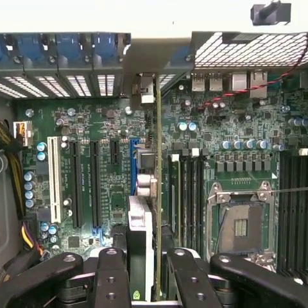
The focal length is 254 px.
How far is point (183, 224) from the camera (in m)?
0.270
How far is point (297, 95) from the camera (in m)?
0.271
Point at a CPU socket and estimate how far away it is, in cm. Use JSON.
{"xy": [238, 224], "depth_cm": 27.6}
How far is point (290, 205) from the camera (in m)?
0.275
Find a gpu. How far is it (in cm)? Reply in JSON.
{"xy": [140, 224], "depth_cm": 12.4}
